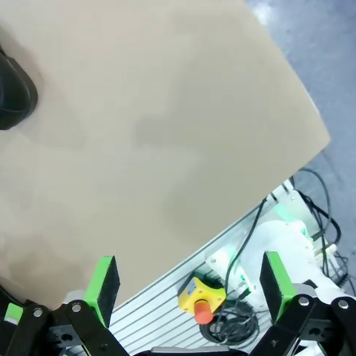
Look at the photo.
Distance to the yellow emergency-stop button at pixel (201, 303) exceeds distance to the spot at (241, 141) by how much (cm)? 17.3
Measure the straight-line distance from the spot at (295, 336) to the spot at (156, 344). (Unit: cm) 71.7
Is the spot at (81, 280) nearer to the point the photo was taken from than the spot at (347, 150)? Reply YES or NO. YES
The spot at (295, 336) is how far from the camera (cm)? 7.1
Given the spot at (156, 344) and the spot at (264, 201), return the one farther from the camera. spot at (156, 344)
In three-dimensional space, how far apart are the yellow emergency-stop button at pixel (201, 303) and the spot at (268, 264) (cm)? 44.9
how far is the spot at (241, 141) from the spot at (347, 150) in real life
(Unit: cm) 132.9
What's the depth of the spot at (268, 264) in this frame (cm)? 12.2
